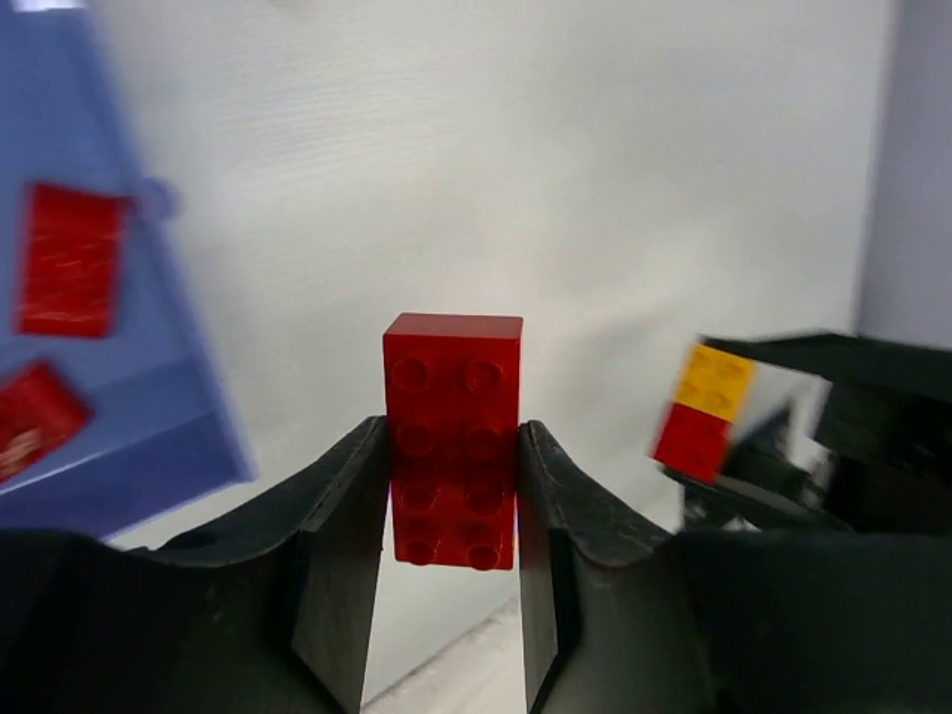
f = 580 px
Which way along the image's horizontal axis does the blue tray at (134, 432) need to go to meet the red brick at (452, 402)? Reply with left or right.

Right.

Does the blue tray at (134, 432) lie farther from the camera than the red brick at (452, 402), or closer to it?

Farther.

